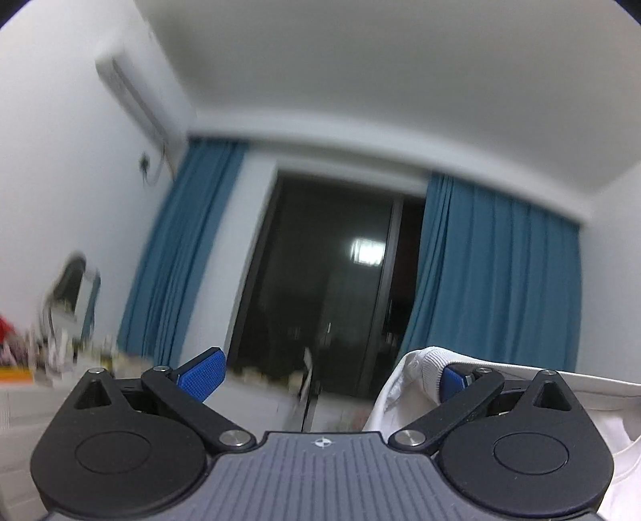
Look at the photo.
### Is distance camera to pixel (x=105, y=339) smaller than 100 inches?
Yes

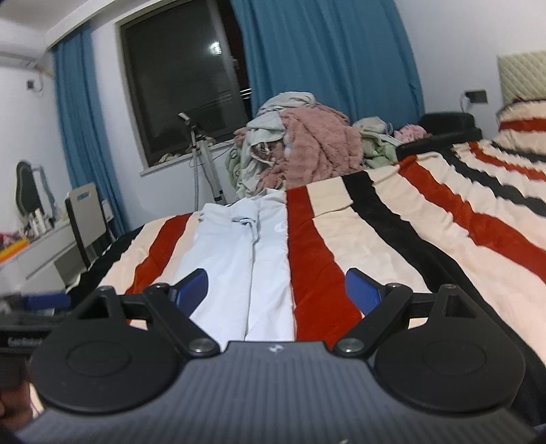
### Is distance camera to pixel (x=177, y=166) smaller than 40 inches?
No

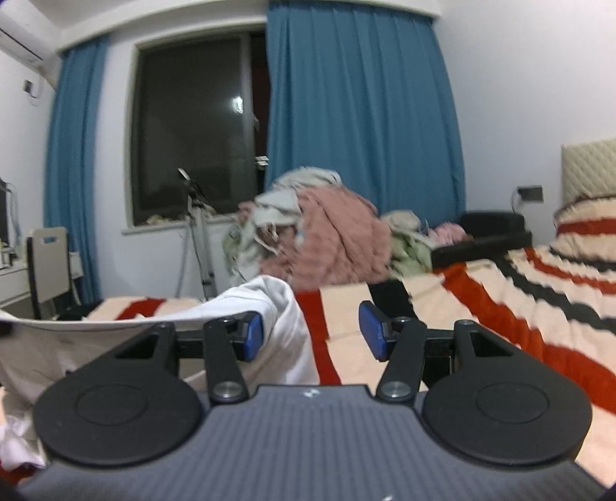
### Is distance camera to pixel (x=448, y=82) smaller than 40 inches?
No

